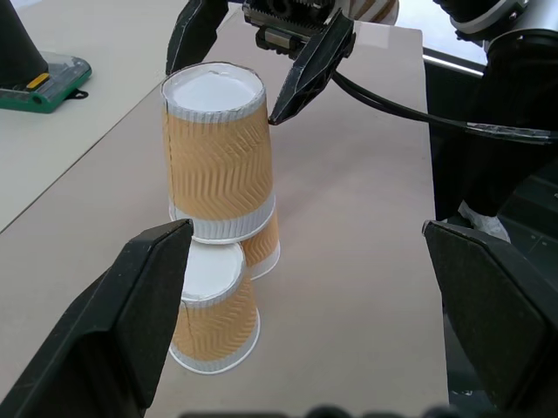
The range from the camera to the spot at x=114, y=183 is 35 cm.
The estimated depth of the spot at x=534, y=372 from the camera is 6 cm.
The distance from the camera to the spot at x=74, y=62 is 48 cm.
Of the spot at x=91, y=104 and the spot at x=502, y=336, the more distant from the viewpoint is the spot at x=91, y=104.
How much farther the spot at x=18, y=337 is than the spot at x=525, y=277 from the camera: 17 cm.
